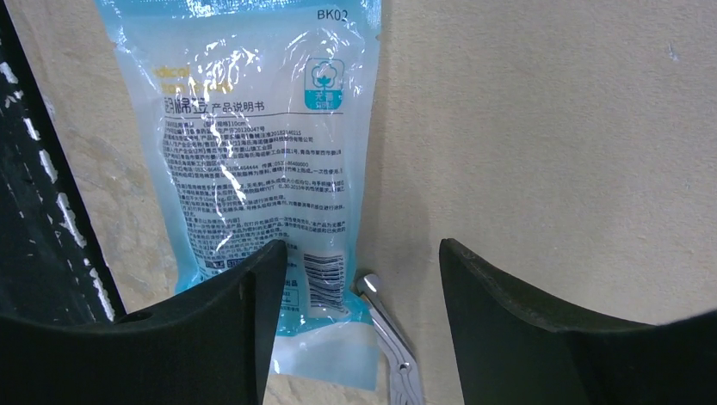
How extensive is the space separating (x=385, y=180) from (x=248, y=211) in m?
0.055

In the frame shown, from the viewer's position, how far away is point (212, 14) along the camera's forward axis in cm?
12.5

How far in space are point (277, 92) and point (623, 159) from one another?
138mm

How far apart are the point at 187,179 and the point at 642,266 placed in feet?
0.654

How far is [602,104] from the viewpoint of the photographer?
0.140m

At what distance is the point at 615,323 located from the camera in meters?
0.069

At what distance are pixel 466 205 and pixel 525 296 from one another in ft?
0.242

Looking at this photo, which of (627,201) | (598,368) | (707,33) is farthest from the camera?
(627,201)

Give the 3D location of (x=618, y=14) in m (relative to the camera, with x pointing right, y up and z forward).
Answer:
(0.091, 0.066, 0.129)

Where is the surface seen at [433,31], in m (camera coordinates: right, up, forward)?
(0.027, 0.061, 0.133)

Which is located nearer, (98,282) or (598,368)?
(598,368)

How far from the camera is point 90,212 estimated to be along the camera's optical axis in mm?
163

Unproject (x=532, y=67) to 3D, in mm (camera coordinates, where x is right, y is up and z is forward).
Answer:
(64, 50, 136)

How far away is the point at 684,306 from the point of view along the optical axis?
0.566ft

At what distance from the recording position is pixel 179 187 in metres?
0.145

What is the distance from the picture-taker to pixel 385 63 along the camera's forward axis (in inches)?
5.42

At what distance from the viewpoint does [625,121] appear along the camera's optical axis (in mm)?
142

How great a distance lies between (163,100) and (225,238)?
2.19 inches

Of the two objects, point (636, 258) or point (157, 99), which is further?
point (636, 258)

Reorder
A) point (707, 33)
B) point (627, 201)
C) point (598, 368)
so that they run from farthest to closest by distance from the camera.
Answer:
point (627, 201)
point (707, 33)
point (598, 368)

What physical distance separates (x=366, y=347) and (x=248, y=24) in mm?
131

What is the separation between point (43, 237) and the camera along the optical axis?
0.164 metres

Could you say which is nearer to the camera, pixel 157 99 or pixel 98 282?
pixel 157 99
